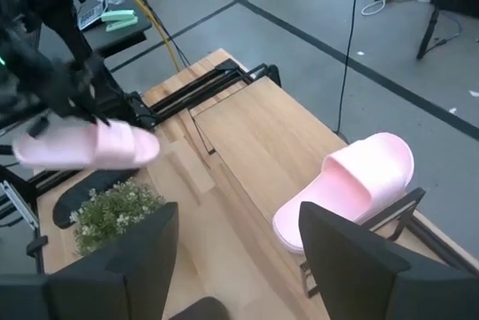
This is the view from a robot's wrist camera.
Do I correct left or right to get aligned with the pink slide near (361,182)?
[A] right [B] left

A

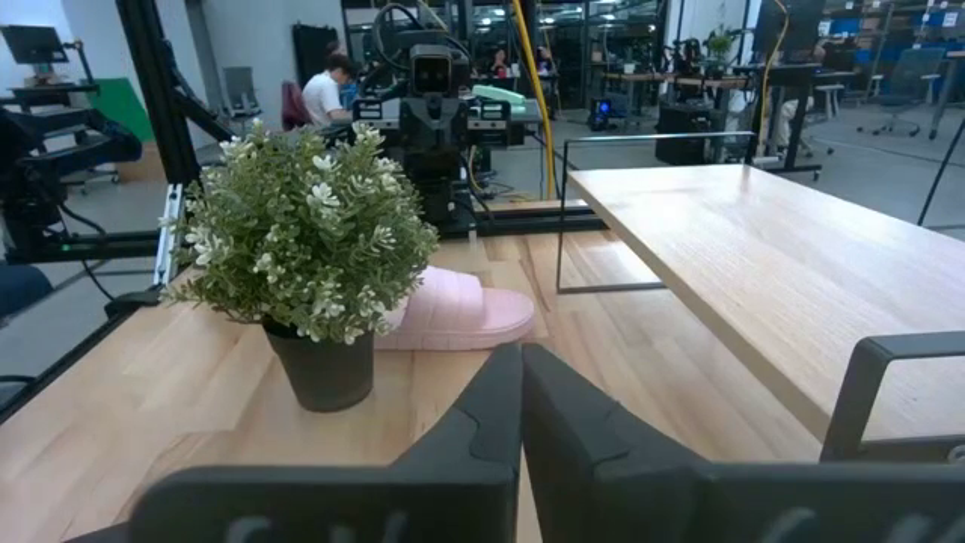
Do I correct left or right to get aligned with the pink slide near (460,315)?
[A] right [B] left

B

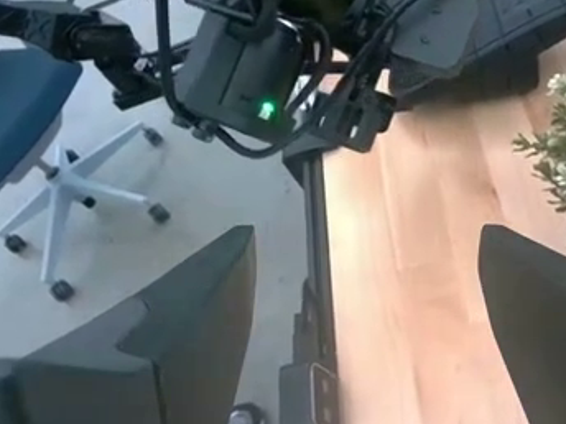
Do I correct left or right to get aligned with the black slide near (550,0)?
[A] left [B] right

B

